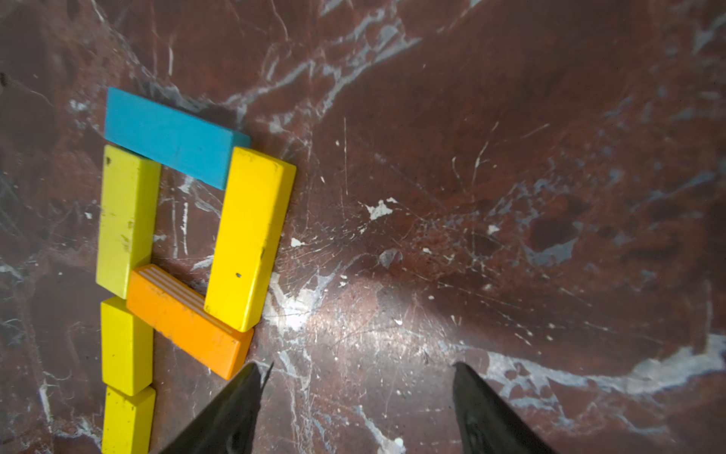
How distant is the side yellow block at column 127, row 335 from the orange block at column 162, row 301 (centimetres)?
4.5
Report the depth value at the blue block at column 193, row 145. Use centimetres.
13.7
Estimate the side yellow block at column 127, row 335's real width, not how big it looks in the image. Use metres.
0.035
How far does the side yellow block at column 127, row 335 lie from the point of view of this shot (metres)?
0.174
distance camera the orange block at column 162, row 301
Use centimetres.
16.0
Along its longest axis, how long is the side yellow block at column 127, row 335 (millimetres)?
62
